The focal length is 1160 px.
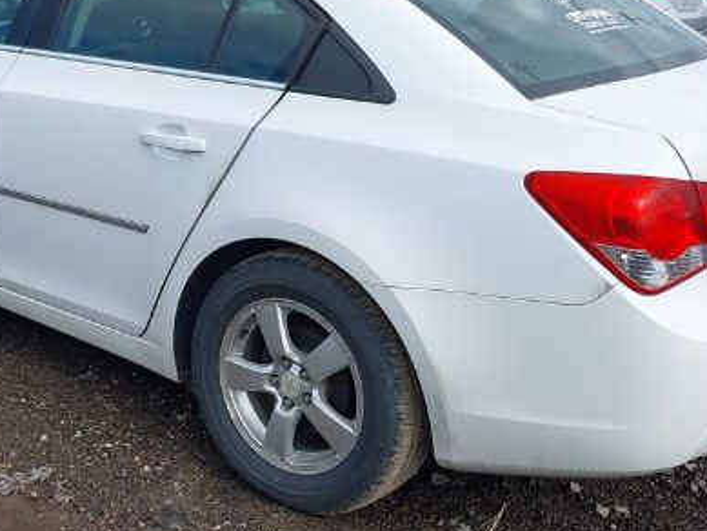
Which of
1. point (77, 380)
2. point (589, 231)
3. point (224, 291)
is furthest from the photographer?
point (77, 380)

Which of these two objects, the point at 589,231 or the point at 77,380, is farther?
the point at 77,380

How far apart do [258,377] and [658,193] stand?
1188 millimetres

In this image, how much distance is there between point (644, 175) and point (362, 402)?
906 millimetres

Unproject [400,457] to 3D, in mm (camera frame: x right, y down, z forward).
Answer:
(114, 487, 3061)

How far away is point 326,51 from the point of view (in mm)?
3133

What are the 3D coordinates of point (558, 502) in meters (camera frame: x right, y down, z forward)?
(0.58, 0.68, 3.54)

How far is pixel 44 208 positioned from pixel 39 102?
1.09ft

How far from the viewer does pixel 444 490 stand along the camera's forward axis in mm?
3532

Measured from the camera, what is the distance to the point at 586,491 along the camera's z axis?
361 cm

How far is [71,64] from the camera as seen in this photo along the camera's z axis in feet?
11.7

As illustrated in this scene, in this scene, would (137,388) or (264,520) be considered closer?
(264,520)

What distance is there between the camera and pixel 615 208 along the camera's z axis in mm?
2722

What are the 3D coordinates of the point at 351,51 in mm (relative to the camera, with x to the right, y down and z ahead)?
(-5, -569, 3094)

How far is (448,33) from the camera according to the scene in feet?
10.1

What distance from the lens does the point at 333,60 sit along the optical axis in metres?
3.12

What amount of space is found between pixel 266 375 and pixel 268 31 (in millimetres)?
964

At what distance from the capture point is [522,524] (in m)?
3.41

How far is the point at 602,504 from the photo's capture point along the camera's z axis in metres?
3.55

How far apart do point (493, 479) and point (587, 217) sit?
1164mm

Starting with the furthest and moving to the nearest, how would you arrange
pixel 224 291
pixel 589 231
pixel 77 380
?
pixel 77 380
pixel 224 291
pixel 589 231

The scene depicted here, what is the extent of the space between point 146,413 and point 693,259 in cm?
182
